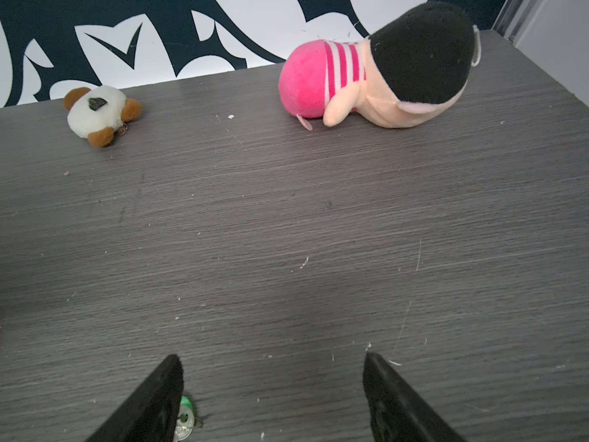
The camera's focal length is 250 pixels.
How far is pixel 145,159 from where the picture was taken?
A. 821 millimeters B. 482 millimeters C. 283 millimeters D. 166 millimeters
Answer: C.
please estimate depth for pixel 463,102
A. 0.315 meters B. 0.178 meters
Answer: A.
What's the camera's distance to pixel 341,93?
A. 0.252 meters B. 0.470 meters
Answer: A.
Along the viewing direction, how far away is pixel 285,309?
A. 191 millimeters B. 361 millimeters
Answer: A.
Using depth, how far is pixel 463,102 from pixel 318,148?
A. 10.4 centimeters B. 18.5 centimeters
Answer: B.
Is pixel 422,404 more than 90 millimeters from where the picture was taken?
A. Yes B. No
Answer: B.
